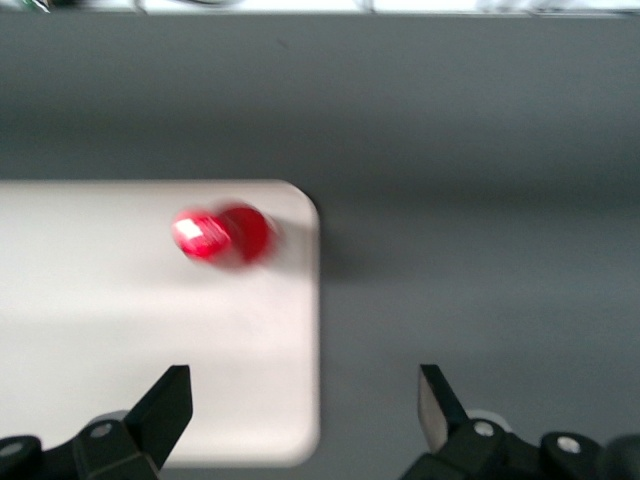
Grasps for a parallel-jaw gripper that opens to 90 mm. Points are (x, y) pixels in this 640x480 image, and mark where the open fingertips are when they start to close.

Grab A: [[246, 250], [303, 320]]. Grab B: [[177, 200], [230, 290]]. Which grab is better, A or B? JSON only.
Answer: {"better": "B", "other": "finger_hits_object"}

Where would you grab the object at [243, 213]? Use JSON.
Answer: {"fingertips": [[199, 183], [246, 288]]}

